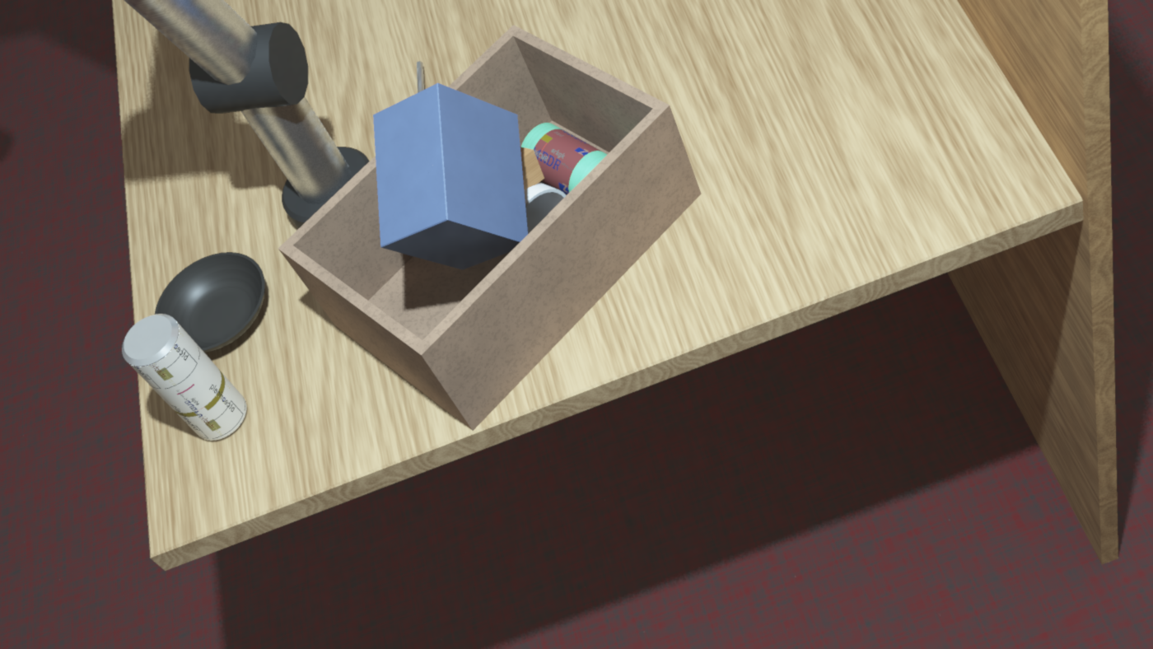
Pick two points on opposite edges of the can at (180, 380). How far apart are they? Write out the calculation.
Physical size ~ 5.2 cm
Edge pixels: (163, 398), (207, 355)
Apparent size = sqrt((207 - 163)**2 + (398 - 355)**2) = 62 px
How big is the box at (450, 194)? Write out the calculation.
Physical size ~ 15.6 cm
Edge pixels: (445, 86), (455, 267)
Apparent size = sqrt((455 - 445)**2 + (267 - 86)**2) = 181 px
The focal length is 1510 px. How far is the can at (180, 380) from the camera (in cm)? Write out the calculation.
Distance = focal length * physical size / apparent size = 1510 * 5.2 / 62 = 126.6 cm
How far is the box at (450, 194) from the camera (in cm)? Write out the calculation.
Distance = focal length * physical size / apparent size = 1510 * 15.6 / 181 = 130.1 cm
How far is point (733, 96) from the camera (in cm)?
142.2
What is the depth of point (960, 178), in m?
1.292
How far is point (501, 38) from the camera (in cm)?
138.2
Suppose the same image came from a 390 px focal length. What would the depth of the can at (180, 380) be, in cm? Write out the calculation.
Distance = focal length * physical size / apparent size = 390 * 5.2 / 62 = 32.7 cm
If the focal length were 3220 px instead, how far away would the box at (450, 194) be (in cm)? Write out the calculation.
Distance = focal length * physical size / apparent size = 3220 * 15.6 / 181 = 277.5 cm
